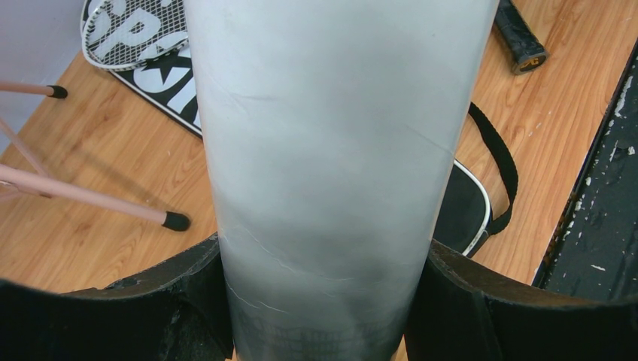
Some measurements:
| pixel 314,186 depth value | 6.5 cm |
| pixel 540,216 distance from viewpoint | 27.4 cm |
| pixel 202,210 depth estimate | 36.9 cm |
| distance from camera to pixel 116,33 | 49.0 cm |
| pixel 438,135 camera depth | 6.6 cm |
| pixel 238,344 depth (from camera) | 10.5 cm |
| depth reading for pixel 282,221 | 7.0 cm |
